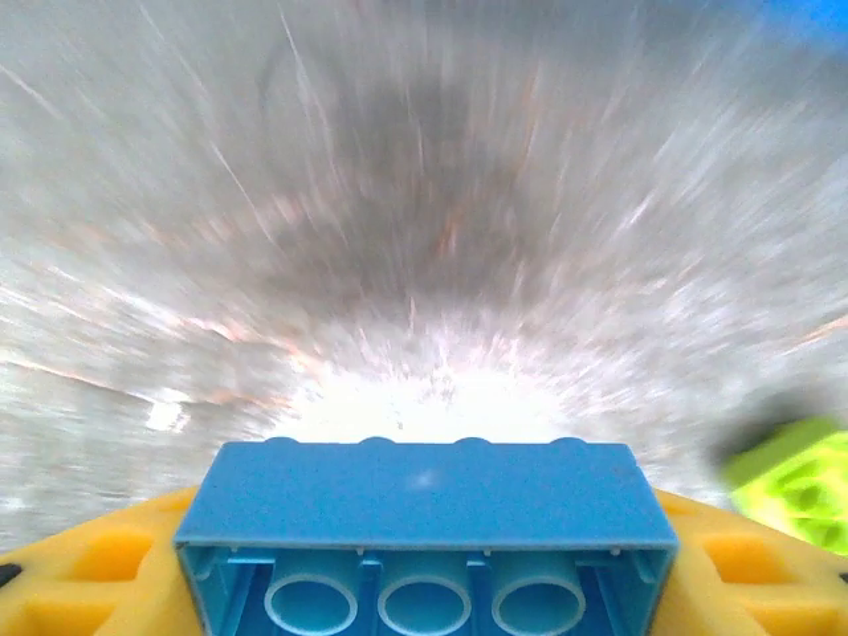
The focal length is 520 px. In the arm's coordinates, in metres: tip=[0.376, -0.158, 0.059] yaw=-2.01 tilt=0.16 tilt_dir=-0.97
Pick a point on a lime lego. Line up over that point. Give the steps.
Lime lego: pixel (795, 484)
Where the gripper would land: (424, 512)
Offset right in the picture: about 0.100 m
Offset up in the picture: about -0.026 m, ignoring height (the point only appears above the landing spot because of the viewpoint)
Picture right, in the arm's axes = (cos(yaw), sin(yaw)) = (cos(-2.01), sin(-2.01)) = (-0.425, -0.905)
Picture up, in the arm's axes = (-sin(yaw), cos(yaw)) = (0.905, -0.425)
Move = offset right * picture right + offset up * picture up = 0.100 * (-0.425, -0.905) + (-0.026) * (0.905, -0.425) = (-0.066, -0.079) m
New position = tip + move = (0.376, -0.158) + (-0.066, -0.079) = (0.310, -0.237) m
Length of the move = sqrt((-0.066)^2 + (-0.079)^2) = 0.103 m
Already lined up (within 0.02 m)? 0.103 >= 0.02, so no
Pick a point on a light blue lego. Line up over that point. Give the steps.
Light blue lego: pixel (424, 497)
Where the gripper would land: (424, 512)
Offset right in the picture: about -0.001 m
Offset up in the picture: about 0.018 m
Picture right, in the arm's axes = (cos(yaw), sin(yaw)) = (cos(-2.01), sin(-2.01)) = (-0.425, -0.905)
Picture up, in the arm's axes = (-sin(yaw), cos(yaw)) = (0.905, -0.425)
Move = offset right * picture right + offset up * picture up = -0.001 * (-0.425, -0.905) + 0.018 * (0.905, -0.425) = (0.017, -0.007) m
New position = tip + move = (0.376, -0.158) + (0.017, -0.007) = (0.393, -0.165) m
Length of the move = sqrt(0.017^2 + (-0.007)^2) = 0.018 m
Already lined up (within 0.02 m)? 0.018 < 0.02, so yes
